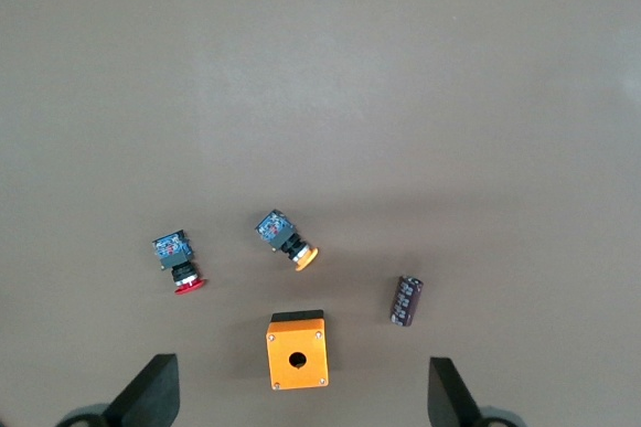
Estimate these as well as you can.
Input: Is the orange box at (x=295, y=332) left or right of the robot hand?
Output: Left.
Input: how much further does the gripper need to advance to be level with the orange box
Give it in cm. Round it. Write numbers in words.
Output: Thirty-five centimetres.
